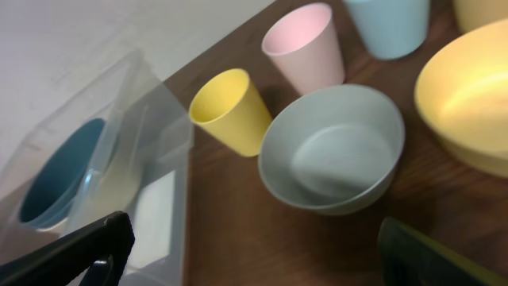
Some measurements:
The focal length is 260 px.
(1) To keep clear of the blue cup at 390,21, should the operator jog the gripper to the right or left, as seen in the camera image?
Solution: left
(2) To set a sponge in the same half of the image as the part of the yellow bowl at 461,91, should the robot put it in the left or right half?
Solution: right
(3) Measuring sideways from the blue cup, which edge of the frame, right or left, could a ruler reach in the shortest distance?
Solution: right
